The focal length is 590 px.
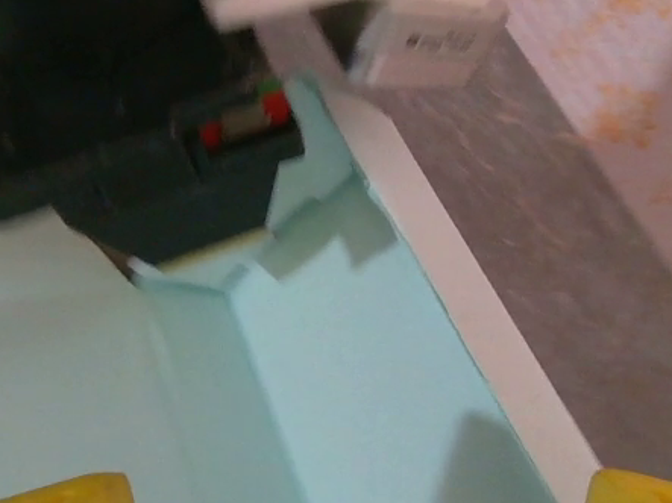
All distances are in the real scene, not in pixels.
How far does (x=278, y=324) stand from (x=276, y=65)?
0.163 metres

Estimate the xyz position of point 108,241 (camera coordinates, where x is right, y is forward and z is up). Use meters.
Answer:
(-0.061, 0.161, 0.002)

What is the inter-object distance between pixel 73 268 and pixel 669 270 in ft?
1.466

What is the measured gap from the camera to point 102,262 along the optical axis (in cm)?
23.0

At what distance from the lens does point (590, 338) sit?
1.232ft

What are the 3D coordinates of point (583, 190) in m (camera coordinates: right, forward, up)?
(0.190, 0.450, 0.047)

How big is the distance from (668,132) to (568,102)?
80 millimetres

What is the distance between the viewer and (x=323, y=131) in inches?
6.88

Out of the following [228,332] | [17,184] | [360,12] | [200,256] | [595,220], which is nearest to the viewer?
[17,184]

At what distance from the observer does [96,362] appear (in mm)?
214

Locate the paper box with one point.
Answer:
(352,420)

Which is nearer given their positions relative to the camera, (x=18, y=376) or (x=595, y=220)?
(x=18, y=376)

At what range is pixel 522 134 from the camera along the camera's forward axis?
1.428 feet

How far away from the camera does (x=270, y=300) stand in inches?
9.06

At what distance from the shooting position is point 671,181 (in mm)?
453

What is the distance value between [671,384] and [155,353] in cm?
35.9

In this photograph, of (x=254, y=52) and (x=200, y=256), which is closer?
(x=254, y=52)

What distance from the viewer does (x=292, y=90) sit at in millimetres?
174
